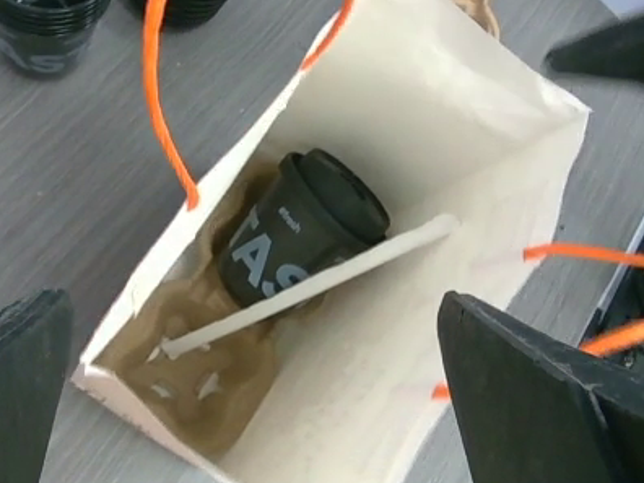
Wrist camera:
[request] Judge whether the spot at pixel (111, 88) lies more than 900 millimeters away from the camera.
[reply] No.
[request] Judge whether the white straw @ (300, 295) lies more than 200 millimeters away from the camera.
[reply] Yes.
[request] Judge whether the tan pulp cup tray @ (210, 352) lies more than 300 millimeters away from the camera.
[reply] Yes.
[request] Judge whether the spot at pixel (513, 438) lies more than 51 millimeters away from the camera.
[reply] Yes.
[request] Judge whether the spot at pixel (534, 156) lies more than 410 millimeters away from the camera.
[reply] No.
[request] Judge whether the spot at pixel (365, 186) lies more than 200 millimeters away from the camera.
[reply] Yes.
